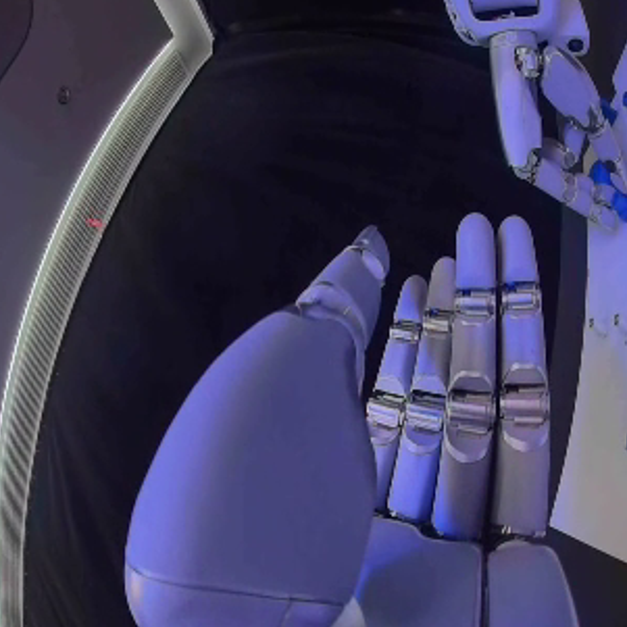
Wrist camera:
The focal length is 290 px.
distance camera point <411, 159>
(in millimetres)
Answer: 724 mm, roughly.
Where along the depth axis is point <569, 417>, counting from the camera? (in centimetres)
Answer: Estimated at 19.7 cm.
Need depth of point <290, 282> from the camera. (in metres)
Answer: It's about 0.717 m away.
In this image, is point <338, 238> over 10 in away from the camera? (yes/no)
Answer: Yes
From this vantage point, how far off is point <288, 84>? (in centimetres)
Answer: 93.3 cm or so.
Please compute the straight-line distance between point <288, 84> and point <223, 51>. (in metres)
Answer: Just about 0.554 m.
